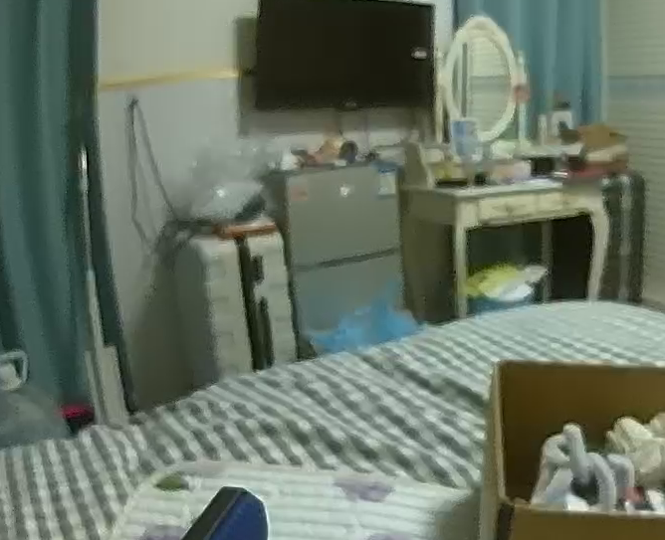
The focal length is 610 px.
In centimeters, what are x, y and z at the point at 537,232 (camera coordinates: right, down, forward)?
(90.4, -17.7, 263.7)

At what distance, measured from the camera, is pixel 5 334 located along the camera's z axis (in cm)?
194.3

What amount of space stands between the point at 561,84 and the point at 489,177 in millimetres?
778

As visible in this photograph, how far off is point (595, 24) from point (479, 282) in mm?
1483

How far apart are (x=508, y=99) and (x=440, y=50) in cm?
37.6

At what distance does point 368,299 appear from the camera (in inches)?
80.64

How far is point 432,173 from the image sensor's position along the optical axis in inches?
88.16

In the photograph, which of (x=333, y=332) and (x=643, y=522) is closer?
(x=643, y=522)

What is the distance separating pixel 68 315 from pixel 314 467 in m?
1.810

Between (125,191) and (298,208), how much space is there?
0.634m

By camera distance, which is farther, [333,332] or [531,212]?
[531,212]

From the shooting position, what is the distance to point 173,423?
54.8 centimetres

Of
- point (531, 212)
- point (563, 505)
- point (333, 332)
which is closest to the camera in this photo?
point (563, 505)

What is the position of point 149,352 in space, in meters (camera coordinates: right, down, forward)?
(-0.663, 0.276, 2.126)

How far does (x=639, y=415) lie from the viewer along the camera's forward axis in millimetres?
412

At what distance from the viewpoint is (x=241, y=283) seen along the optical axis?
5.910 ft

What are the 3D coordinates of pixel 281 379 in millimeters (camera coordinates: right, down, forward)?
(-55, 111, 632)

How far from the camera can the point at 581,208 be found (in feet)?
7.513

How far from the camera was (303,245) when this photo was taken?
1.903m

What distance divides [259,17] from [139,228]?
0.816 meters

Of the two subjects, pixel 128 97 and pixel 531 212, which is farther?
pixel 531 212

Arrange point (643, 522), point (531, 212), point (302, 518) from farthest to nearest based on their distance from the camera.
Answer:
1. point (531, 212)
2. point (302, 518)
3. point (643, 522)

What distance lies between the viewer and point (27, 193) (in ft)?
6.334
